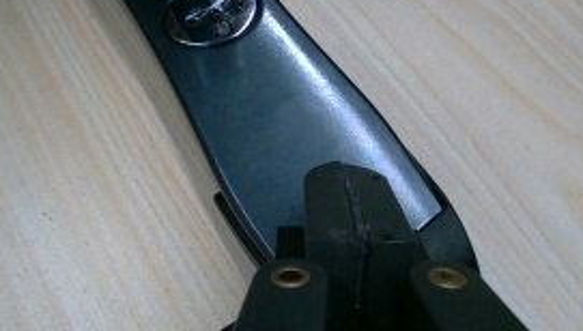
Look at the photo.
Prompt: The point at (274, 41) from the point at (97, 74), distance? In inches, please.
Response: 2.2 inches

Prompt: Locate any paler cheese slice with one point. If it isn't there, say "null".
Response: null

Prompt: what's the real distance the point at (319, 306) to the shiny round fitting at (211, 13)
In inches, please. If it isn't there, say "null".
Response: 3.9 inches

